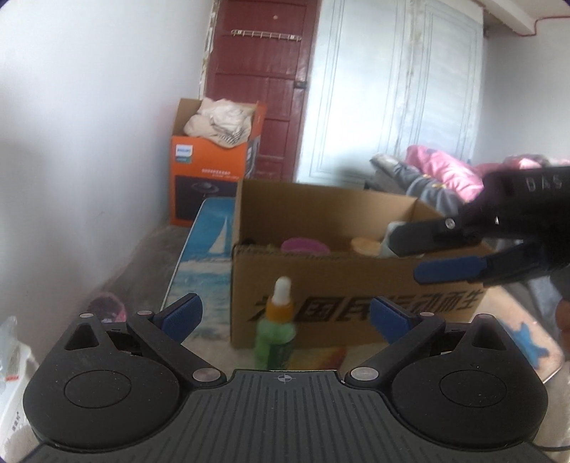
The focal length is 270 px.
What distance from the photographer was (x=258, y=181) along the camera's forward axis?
14.51 inches

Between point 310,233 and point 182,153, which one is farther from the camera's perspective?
point 182,153

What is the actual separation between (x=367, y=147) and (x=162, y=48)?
1.657 m

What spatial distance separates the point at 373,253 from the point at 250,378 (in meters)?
0.320

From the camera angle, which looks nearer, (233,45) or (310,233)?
(310,233)

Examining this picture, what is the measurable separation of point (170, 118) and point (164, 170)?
306mm

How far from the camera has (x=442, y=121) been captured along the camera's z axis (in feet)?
6.293

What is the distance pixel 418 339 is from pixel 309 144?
6.798ft

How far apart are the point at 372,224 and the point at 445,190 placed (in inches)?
21.53

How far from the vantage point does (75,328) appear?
0.225 ft

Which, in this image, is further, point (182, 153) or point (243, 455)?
point (182, 153)

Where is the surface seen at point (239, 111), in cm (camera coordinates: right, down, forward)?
(-25.0, -65.9, 130.7)

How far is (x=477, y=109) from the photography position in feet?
6.078

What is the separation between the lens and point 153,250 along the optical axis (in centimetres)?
117.5

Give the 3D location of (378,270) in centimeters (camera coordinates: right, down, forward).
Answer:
(7.3, 2.8, 20.4)

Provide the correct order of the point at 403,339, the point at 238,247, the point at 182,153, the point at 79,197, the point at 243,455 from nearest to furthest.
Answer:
the point at 243,455, the point at 403,339, the point at 238,247, the point at 79,197, the point at 182,153

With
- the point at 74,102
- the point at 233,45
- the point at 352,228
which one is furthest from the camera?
the point at 233,45

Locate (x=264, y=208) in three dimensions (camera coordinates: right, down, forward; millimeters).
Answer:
(-32, -39, 385)

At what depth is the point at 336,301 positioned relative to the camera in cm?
21.3

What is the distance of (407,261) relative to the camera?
0.204m

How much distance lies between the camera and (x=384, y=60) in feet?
5.576

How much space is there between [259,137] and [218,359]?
1.505 m

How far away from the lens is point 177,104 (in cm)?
137.5
